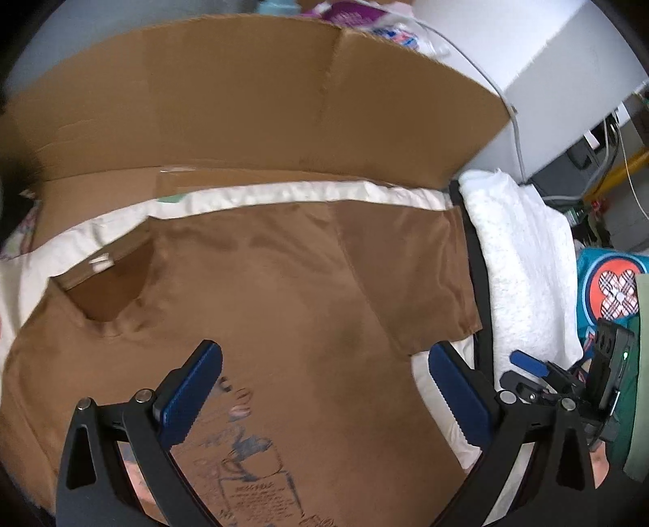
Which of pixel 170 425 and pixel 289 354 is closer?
pixel 170 425

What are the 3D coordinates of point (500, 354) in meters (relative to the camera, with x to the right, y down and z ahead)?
(0.218, 0.101, 0.242)

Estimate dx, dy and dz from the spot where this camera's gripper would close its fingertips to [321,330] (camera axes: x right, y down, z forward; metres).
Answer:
(-0.003, 0.025, 0.126)

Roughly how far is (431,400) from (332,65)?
1.270ft

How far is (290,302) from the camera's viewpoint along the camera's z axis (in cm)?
25.7

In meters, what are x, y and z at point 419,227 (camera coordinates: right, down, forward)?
(0.126, -0.060, 0.313)

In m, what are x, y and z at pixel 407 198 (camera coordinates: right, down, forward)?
(0.117, -0.105, 0.333)

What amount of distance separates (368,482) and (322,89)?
0.436 meters

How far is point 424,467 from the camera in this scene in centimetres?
22.5

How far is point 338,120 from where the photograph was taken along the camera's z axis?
0.250 meters

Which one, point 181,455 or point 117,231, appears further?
point 117,231

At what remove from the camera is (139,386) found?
19.0cm

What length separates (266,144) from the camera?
282 mm

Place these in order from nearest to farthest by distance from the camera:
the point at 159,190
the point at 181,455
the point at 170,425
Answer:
the point at 170,425
the point at 181,455
the point at 159,190

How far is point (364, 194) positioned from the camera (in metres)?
0.320

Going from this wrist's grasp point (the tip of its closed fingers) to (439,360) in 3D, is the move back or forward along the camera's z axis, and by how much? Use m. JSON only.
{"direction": "back", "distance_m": 0.035}

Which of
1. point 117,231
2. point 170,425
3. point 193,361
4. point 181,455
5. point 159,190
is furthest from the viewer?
point 159,190

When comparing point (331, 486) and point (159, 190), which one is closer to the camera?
point (331, 486)

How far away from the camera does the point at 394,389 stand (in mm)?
254

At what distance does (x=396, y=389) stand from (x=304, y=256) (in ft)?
0.600

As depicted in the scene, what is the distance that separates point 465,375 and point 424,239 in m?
0.261

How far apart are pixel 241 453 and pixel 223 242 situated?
0.745 ft

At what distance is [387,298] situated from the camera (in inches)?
11.15

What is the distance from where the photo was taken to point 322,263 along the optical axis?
275mm

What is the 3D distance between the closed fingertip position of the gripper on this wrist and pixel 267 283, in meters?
0.141

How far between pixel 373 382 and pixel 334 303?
98 millimetres

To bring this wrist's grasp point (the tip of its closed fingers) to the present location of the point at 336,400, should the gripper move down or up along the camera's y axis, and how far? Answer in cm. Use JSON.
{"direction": "down", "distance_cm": 9.9}
